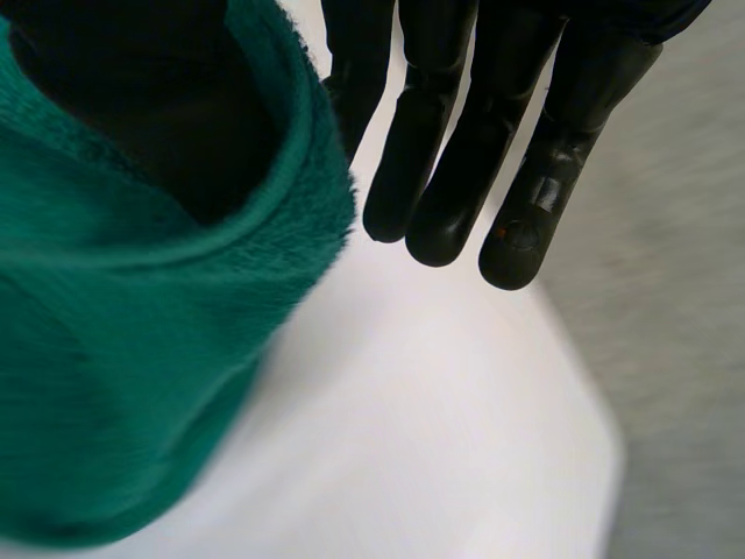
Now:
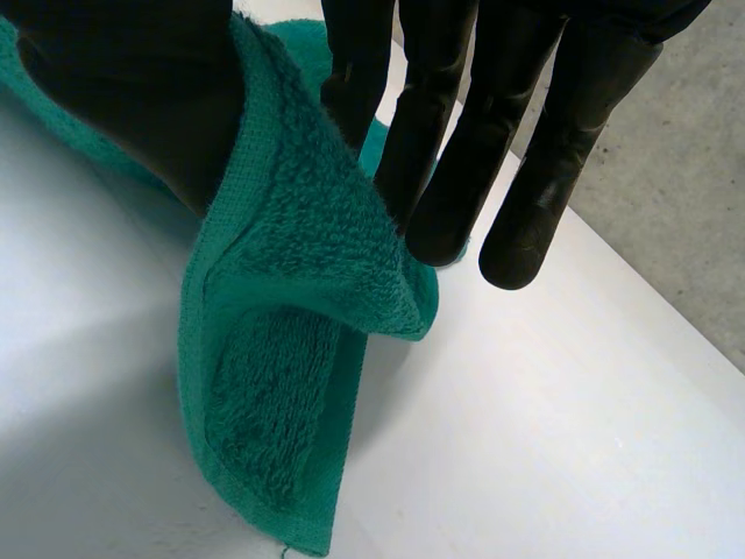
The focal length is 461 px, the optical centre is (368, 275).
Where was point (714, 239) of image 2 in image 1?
[599, 238]
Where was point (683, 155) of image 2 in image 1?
[594, 157]
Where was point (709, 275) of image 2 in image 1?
[588, 268]
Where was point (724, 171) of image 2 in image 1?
[621, 181]
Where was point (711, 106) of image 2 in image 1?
[626, 119]
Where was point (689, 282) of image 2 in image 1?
[572, 270]
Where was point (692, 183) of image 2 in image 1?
[594, 184]
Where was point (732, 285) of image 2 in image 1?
[603, 281]
